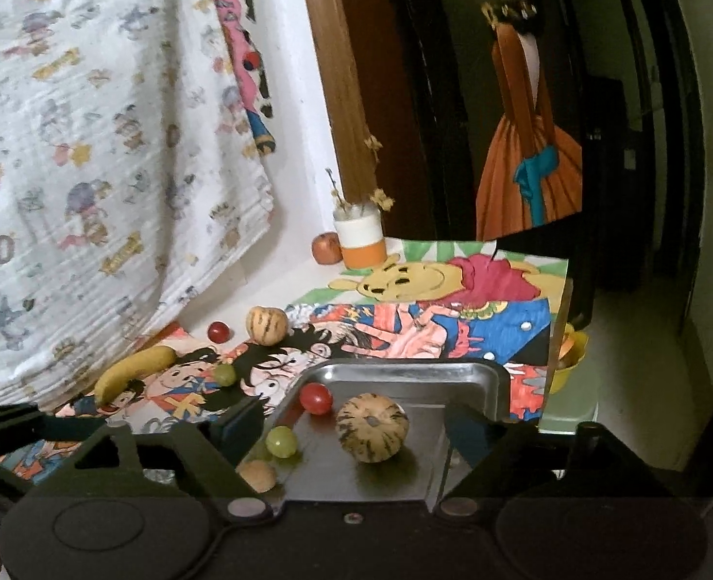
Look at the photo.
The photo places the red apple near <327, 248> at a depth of 677 mm.
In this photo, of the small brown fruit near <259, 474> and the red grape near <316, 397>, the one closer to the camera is the small brown fruit.
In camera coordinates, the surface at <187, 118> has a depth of 464 mm.
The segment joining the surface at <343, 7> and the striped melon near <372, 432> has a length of 687 mm.
